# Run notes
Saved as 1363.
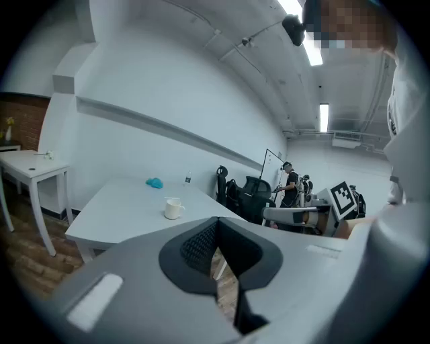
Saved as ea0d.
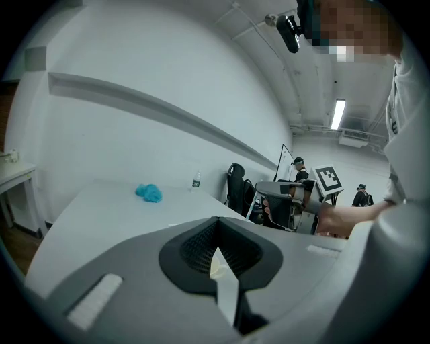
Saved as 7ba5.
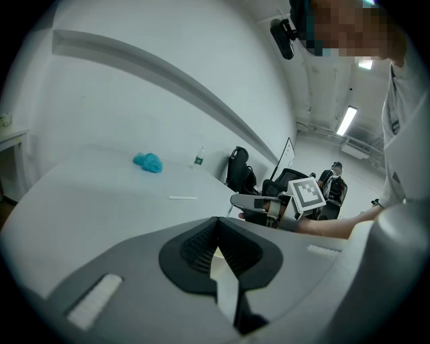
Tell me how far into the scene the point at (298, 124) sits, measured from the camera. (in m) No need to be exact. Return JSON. {"result_m": 2.8}
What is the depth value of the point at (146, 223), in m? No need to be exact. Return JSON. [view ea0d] {"result_m": 0.4}
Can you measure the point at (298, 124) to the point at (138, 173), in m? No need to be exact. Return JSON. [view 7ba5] {"result_m": 4.4}
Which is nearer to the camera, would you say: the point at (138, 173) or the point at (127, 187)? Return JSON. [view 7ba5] {"result": "point at (127, 187)"}
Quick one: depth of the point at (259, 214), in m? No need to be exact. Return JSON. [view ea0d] {"result_m": 1.2}
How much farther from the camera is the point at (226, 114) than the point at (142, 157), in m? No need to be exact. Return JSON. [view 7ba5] {"result_m": 0.7}
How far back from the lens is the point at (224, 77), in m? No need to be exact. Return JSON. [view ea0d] {"result_m": 1.0}
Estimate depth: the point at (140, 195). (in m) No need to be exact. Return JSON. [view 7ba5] {"result_m": 0.3}
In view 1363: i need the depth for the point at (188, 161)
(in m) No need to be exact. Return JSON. {"result_m": 1.5}
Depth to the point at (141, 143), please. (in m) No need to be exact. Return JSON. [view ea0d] {"result_m": 0.8}
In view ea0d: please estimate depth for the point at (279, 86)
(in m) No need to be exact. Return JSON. {"result_m": 1.6}
